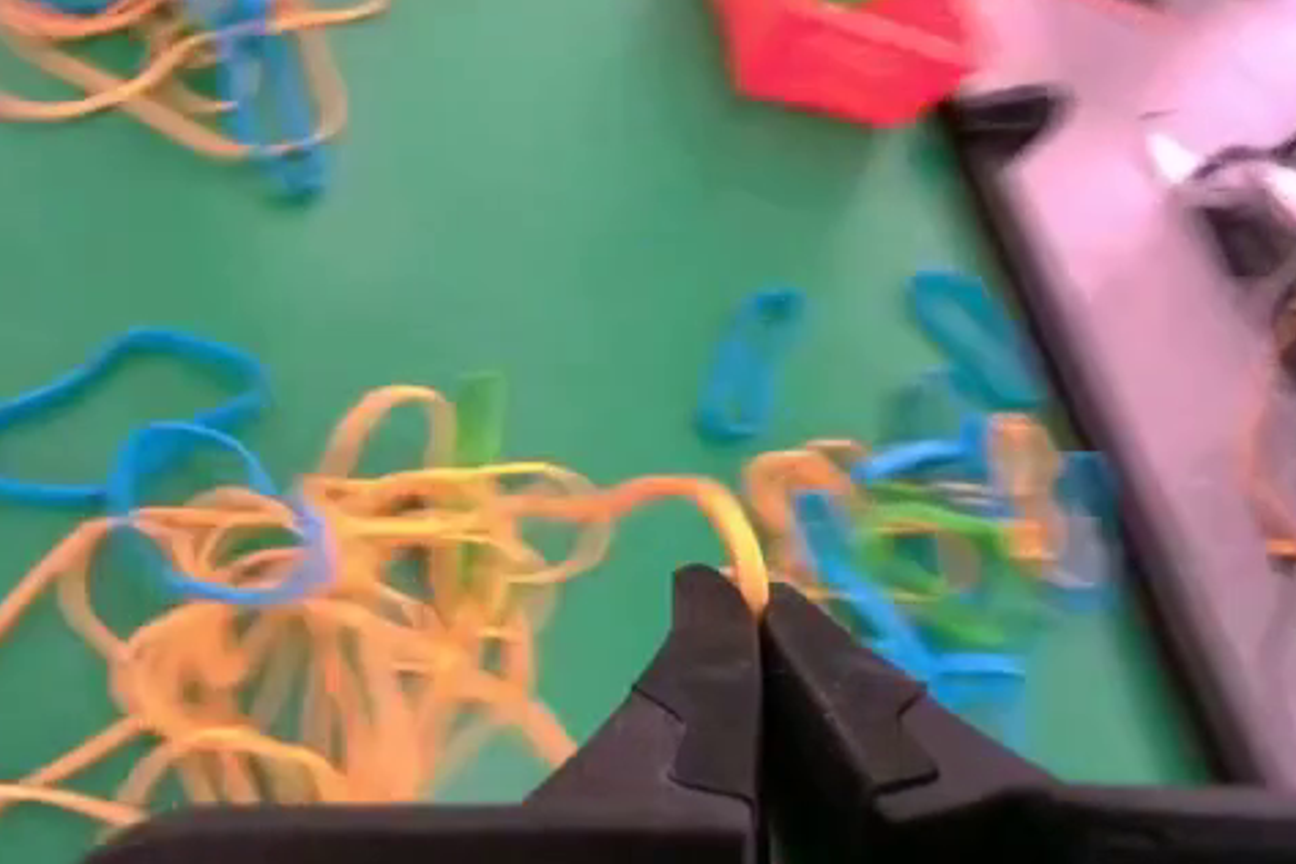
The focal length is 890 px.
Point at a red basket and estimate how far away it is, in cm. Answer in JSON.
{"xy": [862, 64], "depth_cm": 39.5}
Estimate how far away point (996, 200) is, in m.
0.444
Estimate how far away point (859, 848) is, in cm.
6.4
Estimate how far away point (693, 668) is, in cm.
8.0
